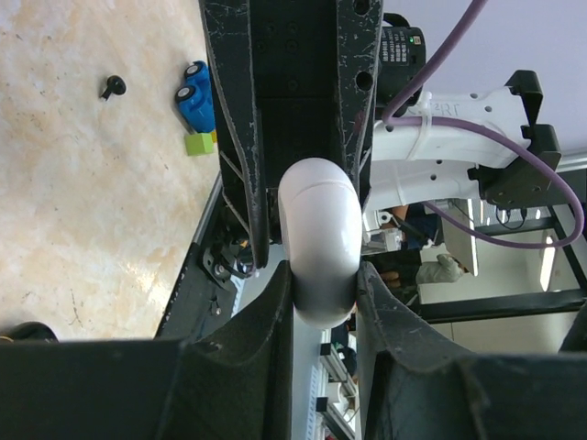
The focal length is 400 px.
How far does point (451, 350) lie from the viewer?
0.238 feet

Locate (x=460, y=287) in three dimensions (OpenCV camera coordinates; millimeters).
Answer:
(2075, 835, 4736)

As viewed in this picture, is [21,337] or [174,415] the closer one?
[174,415]

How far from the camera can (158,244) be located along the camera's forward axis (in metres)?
0.44

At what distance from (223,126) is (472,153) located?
255 millimetres

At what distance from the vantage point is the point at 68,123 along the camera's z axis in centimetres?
34.9

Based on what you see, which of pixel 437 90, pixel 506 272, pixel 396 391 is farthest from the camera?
pixel 506 272

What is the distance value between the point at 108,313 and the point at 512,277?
512.6 cm

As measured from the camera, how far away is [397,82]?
266mm

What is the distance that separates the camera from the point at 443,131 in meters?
0.33

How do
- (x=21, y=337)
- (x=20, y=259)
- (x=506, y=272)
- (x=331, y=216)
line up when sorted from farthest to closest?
(x=506, y=272) > (x=20, y=259) > (x=21, y=337) > (x=331, y=216)

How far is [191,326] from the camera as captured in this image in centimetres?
46.6

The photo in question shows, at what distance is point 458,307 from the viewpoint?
4.07 meters

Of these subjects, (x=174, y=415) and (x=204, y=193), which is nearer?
(x=174, y=415)

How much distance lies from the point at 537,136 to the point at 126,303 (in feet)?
1.33

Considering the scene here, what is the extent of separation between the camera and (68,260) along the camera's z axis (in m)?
0.33

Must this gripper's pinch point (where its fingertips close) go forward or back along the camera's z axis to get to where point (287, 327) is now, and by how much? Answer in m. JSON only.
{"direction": "back", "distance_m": 0.048}

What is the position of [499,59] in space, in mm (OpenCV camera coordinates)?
(359, -281, 658)

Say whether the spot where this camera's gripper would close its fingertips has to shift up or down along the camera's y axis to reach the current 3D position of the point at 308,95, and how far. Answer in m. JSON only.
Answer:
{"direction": "up", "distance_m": 0.082}

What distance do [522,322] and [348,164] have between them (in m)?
4.35

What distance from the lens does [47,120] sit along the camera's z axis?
331 millimetres

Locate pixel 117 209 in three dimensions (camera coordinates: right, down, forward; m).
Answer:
(-0.165, -0.010, 0.390)

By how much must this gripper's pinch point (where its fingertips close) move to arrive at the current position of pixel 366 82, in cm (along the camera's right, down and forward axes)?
(2.0, -8.1, 2.8)

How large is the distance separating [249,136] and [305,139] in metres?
0.05

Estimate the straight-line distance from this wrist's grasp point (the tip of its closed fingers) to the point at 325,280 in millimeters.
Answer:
25

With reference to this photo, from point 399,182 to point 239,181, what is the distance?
0.904ft

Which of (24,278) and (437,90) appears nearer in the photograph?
(24,278)
